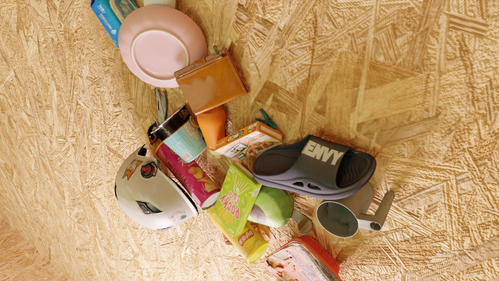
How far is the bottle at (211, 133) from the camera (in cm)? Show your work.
Opposite edges: (205, 112), (221, 154)
True size ≈ 10.8 cm
Size in the image = √((221 − 205)² + (154 − 112)²) = 45 px
Focal length ≈ 360 px
Depth = focal length × true size / size in the image = 360 × 10.8 / 45 = 86.4 cm
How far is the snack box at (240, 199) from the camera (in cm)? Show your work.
Opposite edges: (248, 170), (224, 227)
True size ≈ 14.3 cm
Size in the image = √((248 − 224)² + (227 − 170)²) = 62 px
Depth = focal length × true size / size in the image = 360 × 14.3 / 62 = 83.0 cm
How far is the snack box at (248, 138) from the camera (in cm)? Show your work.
Opposite edges: (220, 154), (276, 129)
True size ≈ 13.7 cm
Size in the image = √((276 − 220)² + (154 − 129)²) = 61 px
Depth = focal length × true size / size in the image = 360 × 13.7 / 61 = 80.9 cm
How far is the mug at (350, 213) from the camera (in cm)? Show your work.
Opposite edges: (319, 223), (394, 193)
True size ≈ 15.5 cm
Size in the image = √((394 − 319)² + (223 − 193)²) = 81 px
Depth = focal length × true size / size in the image = 360 × 15.5 / 81 = 68.9 cm
